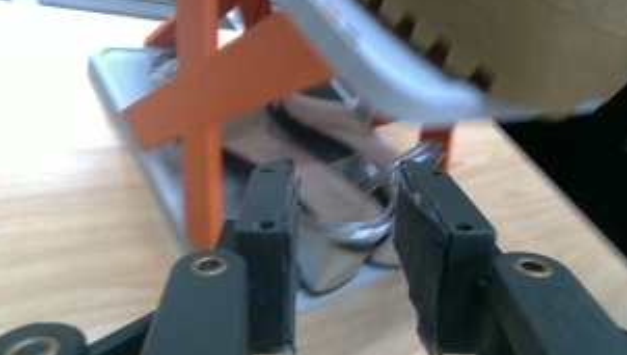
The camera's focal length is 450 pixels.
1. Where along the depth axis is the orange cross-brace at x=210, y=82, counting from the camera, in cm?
approximately 22.5 cm
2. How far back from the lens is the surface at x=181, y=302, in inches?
approximately 2.6 in
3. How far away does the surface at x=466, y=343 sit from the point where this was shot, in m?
approximately 0.087 m
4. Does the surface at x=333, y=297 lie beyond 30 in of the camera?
no
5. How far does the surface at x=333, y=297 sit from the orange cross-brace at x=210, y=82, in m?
approximately 0.159 m
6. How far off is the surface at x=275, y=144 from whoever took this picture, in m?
approximately 0.330 m
